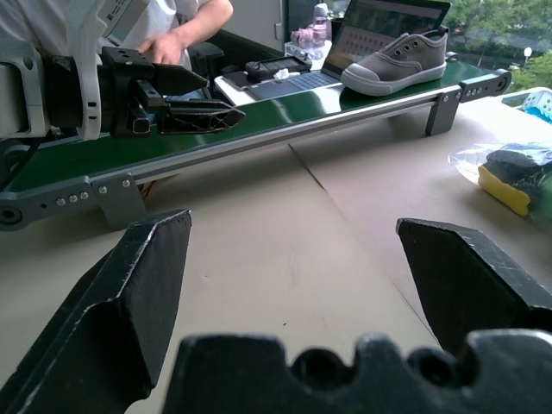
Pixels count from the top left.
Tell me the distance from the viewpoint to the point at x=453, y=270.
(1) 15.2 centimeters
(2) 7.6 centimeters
2
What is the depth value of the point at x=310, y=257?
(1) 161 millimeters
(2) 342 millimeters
2
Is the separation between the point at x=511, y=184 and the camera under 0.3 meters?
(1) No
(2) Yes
1
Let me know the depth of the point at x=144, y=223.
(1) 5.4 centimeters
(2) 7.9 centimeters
2
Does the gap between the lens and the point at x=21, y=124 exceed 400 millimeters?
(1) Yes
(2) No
2
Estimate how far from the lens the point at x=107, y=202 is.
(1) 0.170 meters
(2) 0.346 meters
2
